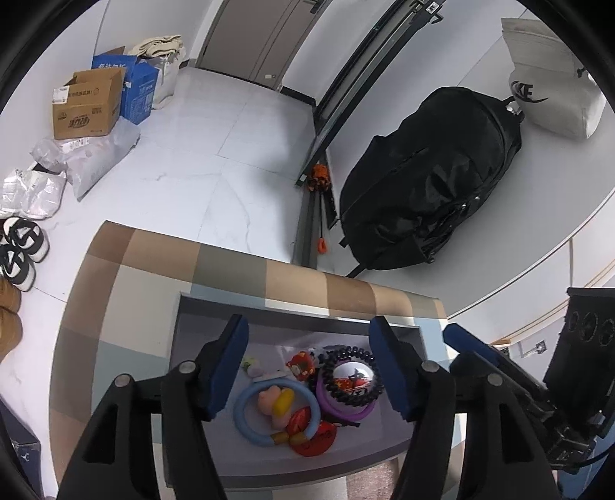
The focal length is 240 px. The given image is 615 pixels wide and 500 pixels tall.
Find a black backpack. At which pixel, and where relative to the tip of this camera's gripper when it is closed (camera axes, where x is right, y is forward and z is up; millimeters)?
[430, 184], offset (206, 212, 165)

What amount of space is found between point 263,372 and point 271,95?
7.002 ft

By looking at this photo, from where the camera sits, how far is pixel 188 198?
2.392 feet

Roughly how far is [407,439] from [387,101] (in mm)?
1073

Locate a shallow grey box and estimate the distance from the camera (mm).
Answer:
(183,346), 141 mm

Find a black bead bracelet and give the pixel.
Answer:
(326,370)

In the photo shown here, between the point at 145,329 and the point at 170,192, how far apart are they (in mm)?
738

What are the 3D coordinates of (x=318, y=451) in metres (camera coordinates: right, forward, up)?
(0.008, 0.137, -0.143)

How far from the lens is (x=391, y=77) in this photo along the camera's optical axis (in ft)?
2.52

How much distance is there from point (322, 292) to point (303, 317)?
0.326ft

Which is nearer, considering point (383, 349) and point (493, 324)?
point (383, 349)

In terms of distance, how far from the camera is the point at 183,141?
86.3 centimetres

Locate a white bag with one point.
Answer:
[549,76]

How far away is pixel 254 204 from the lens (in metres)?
0.86

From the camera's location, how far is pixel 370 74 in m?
0.59

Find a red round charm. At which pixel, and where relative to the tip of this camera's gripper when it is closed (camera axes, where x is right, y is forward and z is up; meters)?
(316, 443), offset (0.008, 0.009, -0.101)

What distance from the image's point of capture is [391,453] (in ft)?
0.36

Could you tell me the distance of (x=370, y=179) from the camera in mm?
485

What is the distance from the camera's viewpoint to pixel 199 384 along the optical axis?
6.7 cm

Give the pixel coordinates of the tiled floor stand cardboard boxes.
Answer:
(86, 108)

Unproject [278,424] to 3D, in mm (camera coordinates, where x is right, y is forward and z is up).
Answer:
(-19, 133, -110)

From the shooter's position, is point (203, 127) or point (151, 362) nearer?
point (151, 362)

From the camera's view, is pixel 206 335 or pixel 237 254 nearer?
pixel 206 335
